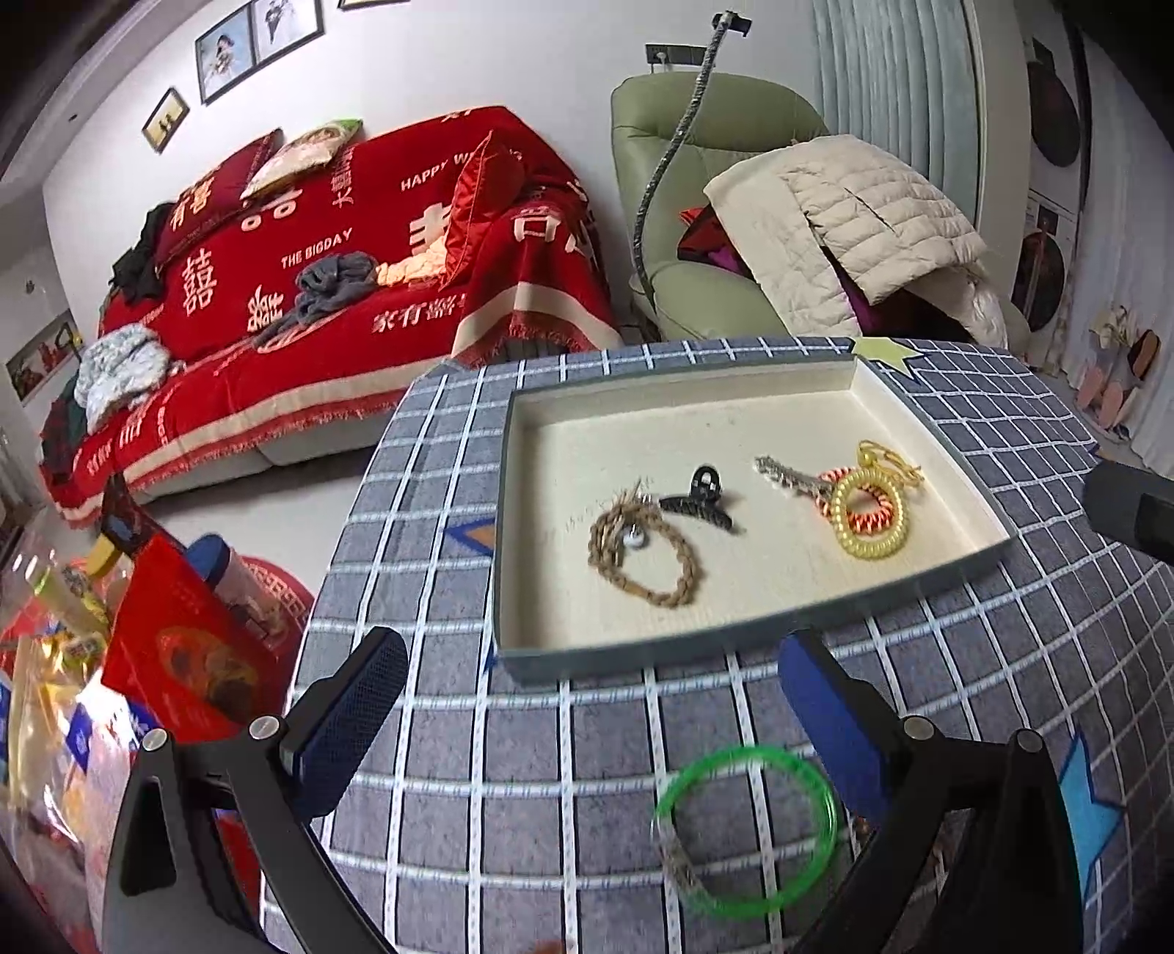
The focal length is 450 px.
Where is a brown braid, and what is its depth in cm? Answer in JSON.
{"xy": [629, 511], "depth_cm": 24.5}
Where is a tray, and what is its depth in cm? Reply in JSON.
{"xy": [577, 442], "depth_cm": 32.4}
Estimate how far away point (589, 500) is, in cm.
28.0
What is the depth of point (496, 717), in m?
0.189
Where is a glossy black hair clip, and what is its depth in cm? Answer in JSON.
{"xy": [703, 498], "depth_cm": 24.6}
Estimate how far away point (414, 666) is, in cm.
21.0
